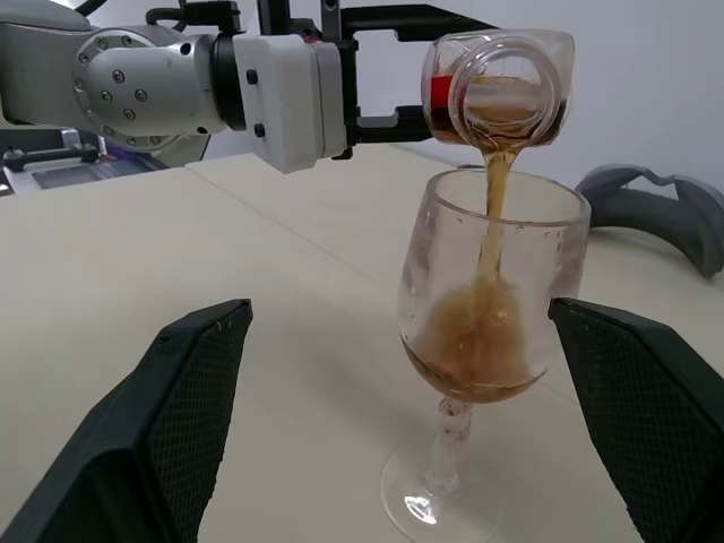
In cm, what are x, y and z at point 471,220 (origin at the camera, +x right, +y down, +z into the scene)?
(3.7, -1.7, 14.5)

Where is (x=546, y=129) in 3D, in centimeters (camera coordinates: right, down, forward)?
(6.6, -5.0, 15.5)

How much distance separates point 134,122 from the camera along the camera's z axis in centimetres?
21.2

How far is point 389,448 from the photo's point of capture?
0.860ft

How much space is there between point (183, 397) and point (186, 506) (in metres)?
0.017

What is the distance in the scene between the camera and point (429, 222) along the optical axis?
15.7cm

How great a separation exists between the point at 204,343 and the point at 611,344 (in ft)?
0.235

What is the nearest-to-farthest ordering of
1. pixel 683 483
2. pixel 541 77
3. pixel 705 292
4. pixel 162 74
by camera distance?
pixel 683 483, pixel 541 77, pixel 162 74, pixel 705 292

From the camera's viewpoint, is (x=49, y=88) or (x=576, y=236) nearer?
(x=576, y=236)

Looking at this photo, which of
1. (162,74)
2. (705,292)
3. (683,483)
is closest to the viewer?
(683,483)

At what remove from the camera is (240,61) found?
0.604ft

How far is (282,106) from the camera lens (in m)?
0.176

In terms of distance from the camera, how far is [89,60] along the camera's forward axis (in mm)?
203

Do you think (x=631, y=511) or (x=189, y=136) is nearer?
(x=631, y=511)

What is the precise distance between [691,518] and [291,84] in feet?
0.561

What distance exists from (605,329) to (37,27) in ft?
0.830

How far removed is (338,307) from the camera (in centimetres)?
38.5

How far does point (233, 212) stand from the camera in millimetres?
554

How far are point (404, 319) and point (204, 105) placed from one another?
13.5cm

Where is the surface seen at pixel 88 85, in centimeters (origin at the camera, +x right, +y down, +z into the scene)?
(-12.5, -8.7, 20.6)

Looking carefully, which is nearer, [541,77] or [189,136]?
[541,77]

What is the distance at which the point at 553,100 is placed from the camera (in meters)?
0.149

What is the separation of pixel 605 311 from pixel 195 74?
0.192 metres
